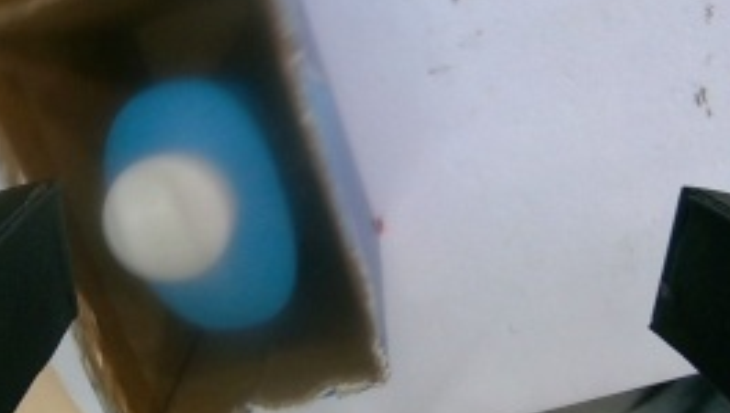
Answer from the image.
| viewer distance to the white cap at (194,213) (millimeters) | 147 |
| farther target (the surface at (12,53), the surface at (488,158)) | surface at (488,158) |
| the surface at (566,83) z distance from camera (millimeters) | 335 |
